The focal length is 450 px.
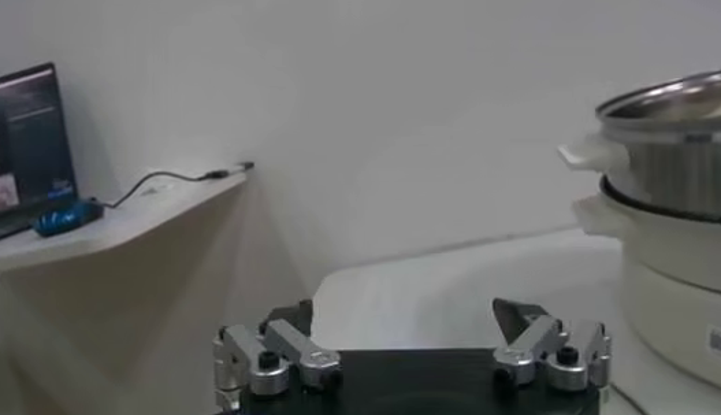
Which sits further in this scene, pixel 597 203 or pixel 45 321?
pixel 45 321

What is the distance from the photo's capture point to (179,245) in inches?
33.99

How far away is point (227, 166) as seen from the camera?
2.637ft

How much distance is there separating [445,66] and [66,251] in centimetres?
56.4

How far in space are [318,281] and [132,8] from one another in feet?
1.837

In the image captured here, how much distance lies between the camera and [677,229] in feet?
1.043

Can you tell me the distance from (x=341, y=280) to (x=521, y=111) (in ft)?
1.326

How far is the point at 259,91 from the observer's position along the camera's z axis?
759 mm

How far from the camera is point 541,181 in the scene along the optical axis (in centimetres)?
73.1

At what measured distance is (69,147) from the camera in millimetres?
795

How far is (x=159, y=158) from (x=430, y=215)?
49.4cm

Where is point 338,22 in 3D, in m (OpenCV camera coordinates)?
(-0.034, -0.291, 0.710)

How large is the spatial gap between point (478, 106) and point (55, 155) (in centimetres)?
72.1

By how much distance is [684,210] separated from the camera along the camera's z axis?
31.5cm

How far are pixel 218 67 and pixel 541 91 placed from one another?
1.725 feet

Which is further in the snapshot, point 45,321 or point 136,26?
point 45,321

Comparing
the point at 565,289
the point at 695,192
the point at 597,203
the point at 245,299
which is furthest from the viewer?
the point at 245,299

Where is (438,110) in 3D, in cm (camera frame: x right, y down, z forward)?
(12.7, -15.7, 72.4)

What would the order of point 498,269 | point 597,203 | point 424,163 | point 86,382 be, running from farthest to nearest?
point 86,382, point 424,163, point 498,269, point 597,203

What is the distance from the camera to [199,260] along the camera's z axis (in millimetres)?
866

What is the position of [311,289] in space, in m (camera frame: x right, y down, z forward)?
(-0.091, 0.153, 0.849)

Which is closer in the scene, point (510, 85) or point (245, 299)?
point (510, 85)

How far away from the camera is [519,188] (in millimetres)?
739
